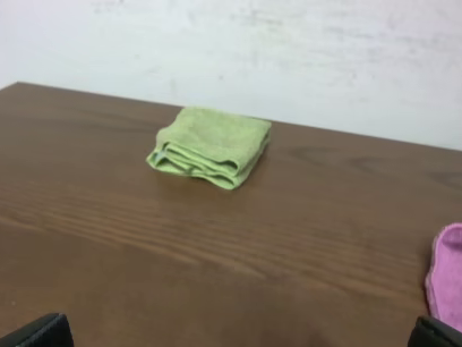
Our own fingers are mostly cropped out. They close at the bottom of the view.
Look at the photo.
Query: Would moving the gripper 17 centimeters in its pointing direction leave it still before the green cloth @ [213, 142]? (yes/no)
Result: yes
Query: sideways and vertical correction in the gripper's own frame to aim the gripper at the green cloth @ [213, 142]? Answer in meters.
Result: You'd move 0.031 meters to the left and 0.062 meters down.
